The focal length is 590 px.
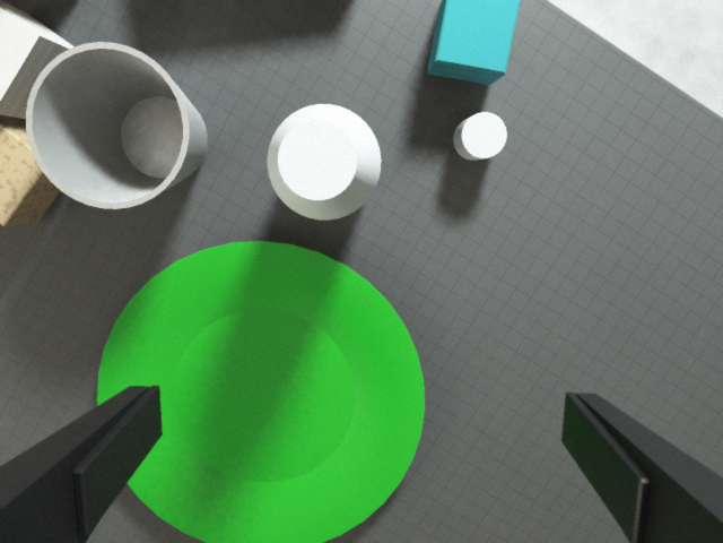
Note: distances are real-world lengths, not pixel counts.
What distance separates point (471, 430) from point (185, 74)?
0.296m

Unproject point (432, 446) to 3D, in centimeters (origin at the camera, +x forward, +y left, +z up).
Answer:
(40.0, -4.8, -11.9)

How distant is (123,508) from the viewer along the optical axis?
40.6 centimetres

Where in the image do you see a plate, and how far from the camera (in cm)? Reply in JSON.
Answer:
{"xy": [268, 394], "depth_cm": 38.9}

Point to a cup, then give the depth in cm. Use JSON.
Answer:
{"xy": [112, 126], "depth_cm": 35.1}

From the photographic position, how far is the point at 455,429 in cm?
39.8

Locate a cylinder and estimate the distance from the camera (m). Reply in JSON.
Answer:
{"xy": [480, 136], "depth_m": 0.338}

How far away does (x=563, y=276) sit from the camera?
38.2 cm

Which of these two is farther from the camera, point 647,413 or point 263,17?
point 647,413

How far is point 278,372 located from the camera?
0.387m

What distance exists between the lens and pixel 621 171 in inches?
14.62

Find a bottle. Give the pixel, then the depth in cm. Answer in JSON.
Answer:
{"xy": [323, 162], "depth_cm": 22.2}

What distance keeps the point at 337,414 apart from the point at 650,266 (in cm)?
22.7

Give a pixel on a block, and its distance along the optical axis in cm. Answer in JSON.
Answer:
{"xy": [473, 40], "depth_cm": 32.0}

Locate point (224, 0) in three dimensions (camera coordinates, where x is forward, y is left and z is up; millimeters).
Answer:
(353, 83, 163)

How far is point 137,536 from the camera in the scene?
0.409 metres

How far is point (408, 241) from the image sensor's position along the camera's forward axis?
37.7 cm

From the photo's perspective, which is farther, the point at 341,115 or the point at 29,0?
the point at 29,0

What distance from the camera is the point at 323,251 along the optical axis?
1.240 ft

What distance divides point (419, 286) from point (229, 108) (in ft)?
0.540

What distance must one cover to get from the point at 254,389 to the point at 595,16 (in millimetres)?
1033
